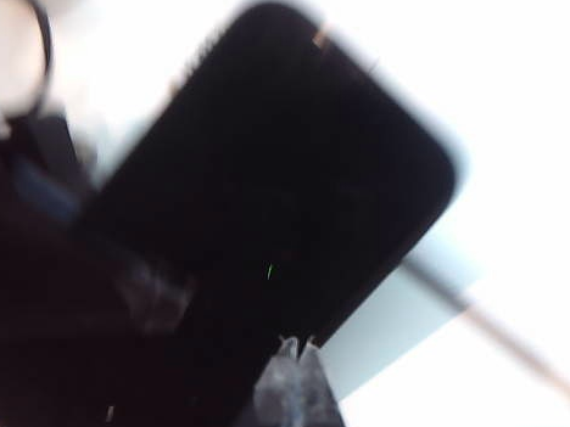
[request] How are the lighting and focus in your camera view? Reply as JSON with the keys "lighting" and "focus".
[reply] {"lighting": "high contrast, with overexposed white areas and very dark black areas", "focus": "blurry"}
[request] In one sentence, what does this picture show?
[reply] It shows a blurry close-up of a big black shape with rounded corners against a bright white background, with a pale pointed tip at the bottom edge.
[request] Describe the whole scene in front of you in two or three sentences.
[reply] A large black object with rounded corners fills much of the view, lying at an angle against a very bright white background. A pale blue-green flat area and a thin, blurry stick-like shape show to its right, and a pale, shiny pointed tip pokes up from the bottom edge. The left side is mostly dark and blurry, with a dark curved strand near the top corner.
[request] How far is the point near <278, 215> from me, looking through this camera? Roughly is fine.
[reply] ~22 centimeters.
